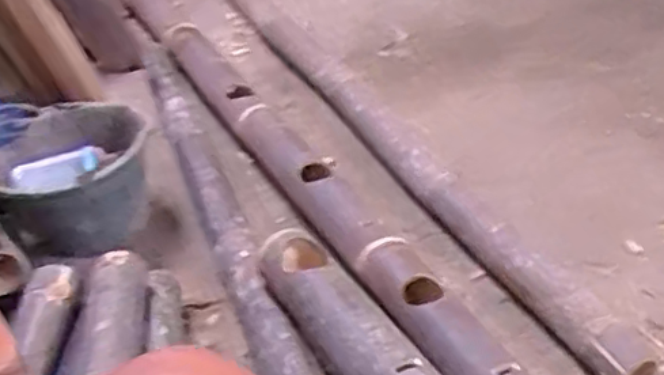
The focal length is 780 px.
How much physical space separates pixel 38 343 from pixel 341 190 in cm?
46.0

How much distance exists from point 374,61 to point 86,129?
64.8 centimetres

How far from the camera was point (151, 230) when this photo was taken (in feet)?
4.41

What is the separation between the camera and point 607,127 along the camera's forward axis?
1.44 metres

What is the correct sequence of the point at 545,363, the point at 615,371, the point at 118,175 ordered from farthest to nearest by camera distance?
the point at 118,175 → the point at 545,363 → the point at 615,371

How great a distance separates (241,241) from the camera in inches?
48.79

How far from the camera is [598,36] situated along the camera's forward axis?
1725 mm

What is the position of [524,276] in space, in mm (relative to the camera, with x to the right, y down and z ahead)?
(266, 123, 1045)

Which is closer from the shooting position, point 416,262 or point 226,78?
point 416,262

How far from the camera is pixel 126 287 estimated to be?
1.07m

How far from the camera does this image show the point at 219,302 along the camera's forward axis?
3.857 ft

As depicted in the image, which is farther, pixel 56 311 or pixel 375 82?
pixel 375 82

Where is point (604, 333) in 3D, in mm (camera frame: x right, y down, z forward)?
(339, 182, 925)

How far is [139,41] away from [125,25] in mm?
117

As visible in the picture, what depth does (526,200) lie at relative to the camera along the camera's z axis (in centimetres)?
131.2

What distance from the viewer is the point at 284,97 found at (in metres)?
1.69

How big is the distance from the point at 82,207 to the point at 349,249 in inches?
18.22

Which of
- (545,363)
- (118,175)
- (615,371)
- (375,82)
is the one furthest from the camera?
(375,82)

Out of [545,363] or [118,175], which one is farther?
[118,175]

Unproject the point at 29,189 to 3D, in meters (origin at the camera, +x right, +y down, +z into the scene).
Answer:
(-0.473, 0.005, 1.328)

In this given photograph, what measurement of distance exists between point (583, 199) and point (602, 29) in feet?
2.11

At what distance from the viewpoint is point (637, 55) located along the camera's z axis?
1.63 m

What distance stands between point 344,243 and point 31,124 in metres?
0.57
